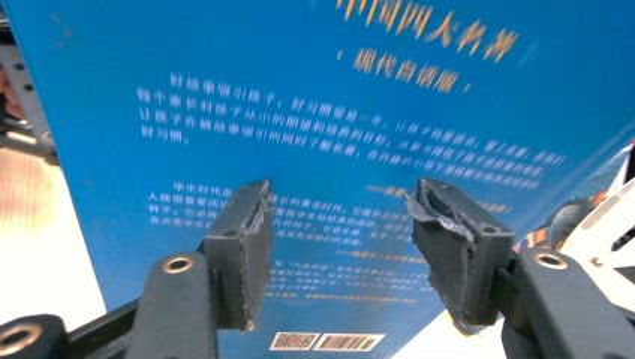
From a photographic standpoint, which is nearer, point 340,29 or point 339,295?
point 340,29

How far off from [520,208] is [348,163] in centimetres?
6.0

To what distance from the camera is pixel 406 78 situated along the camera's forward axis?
9.1 centimetres

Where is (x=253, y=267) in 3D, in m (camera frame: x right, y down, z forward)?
(-0.014, 0.020, 0.072)

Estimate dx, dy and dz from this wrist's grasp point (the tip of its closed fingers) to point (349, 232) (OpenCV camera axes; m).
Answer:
(0.004, 0.015, 0.018)

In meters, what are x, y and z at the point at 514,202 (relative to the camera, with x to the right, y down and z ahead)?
(0.065, 0.008, 0.106)

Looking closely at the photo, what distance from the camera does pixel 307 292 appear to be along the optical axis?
15.7cm

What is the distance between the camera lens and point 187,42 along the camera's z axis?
0.271 ft

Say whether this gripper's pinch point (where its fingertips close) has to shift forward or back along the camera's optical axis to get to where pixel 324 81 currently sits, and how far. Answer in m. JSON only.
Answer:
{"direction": "back", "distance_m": 0.022}

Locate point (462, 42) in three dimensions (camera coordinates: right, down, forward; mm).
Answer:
(38, -36, 85)

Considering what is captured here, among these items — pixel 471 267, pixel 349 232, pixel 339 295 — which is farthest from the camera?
pixel 339 295

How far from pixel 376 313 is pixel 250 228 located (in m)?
0.13

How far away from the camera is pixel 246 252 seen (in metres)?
0.07

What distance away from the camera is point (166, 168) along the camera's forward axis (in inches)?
4.21

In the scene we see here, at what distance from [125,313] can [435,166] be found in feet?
0.28

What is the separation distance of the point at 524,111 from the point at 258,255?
0.294 feet

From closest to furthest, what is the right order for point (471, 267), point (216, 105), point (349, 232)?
1. point (471, 267)
2. point (216, 105)
3. point (349, 232)

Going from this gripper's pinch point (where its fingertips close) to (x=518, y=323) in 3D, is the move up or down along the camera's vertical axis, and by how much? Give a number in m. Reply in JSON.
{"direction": "down", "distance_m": 0.021}

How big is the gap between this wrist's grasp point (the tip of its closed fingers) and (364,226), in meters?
0.02

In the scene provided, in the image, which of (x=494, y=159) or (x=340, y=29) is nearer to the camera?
(x=340, y=29)

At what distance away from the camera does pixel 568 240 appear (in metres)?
0.32

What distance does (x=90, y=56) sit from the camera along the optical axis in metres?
0.08

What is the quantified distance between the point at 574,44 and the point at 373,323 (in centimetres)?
15.5

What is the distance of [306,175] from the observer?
0.365 ft

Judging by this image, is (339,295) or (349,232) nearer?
(349,232)

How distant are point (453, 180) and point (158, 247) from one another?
104 millimetres

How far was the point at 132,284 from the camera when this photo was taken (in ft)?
0.46
